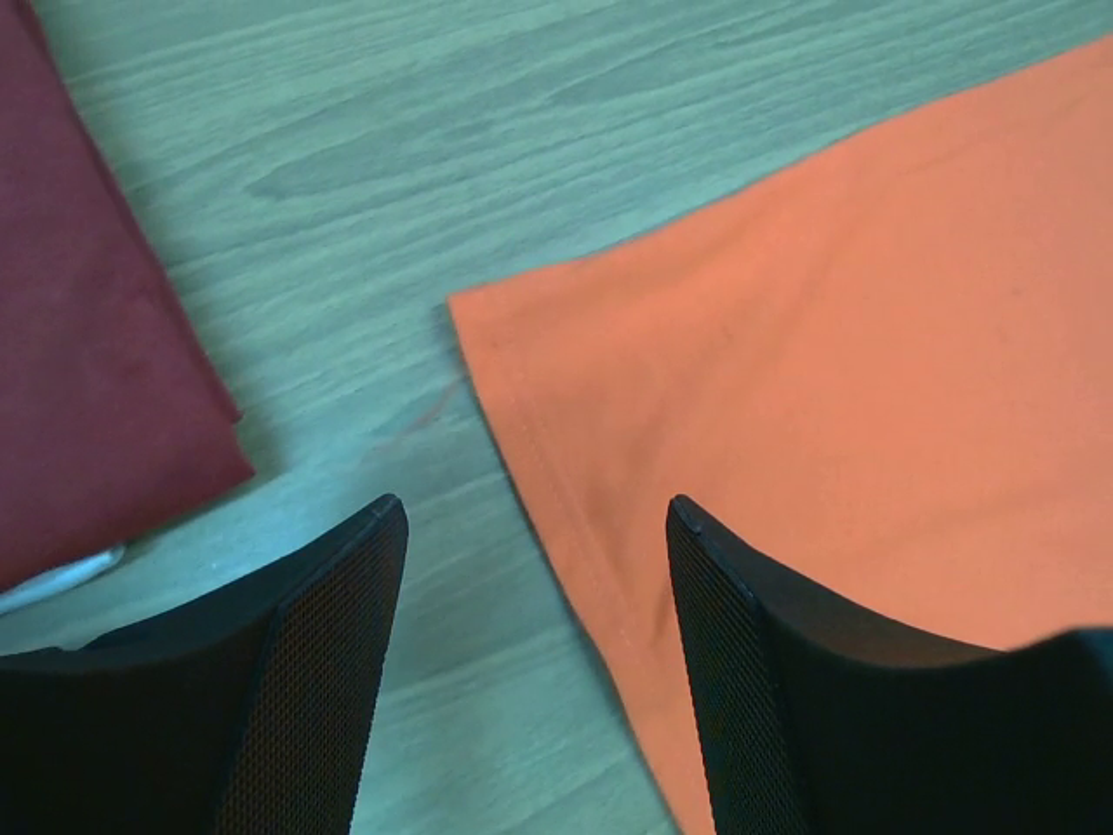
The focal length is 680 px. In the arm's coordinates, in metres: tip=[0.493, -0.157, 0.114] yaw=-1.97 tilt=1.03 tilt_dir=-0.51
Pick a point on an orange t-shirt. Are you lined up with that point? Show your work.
Orange t-shirt: at (856, 357)
Going straight down, the gripper lands at: (494, 515)
Offset right in the picture ≈ 0.143 m
Offset up in the picture ≈ 0.062 m
Picture right, in the arm's axes = (cos(yaw), sin(yaw)) = (cos(-1.97), sin(-1.97)) = (-0.389, -0.921)
Picture up, in the arm's axes = (-sin(yaw), cos(yaw)) = (0.921, -0.389)
Move = offset right × picture right + offset up × picture up = 0.143 × (-0.389, -0.921) + 0.062 × (0.921, -0.389) = (0.001, -0.156) m
Goal = tip + move = (0.493, -0.157) + (0.001, -0.156) = (0.494, -0.313) m
Length of the move = √(0.001² + (-0.156)²) = 0.156 m
Lined up (within 0.02 m)? 0.156 ≥ 0.02, so no
